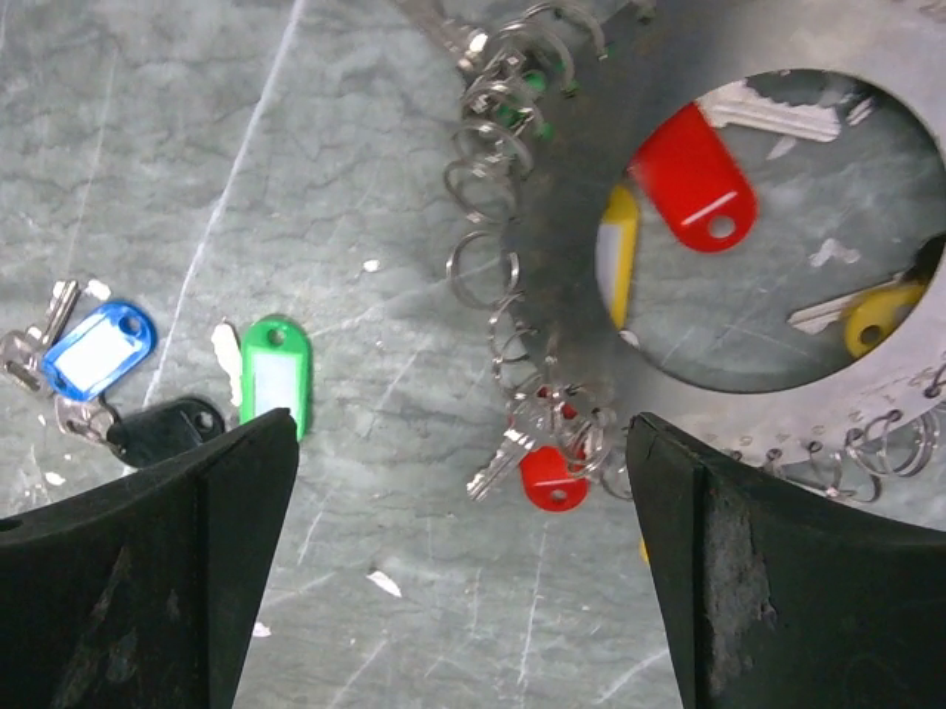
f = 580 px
Vertical direction in the photo, the red tag located at (685, 169) to the green tag located at (277, 350): down.
Since the green tag located at (277, 350) won't move, the red tag located at (685, 169) must go to the left in the image to meet it.
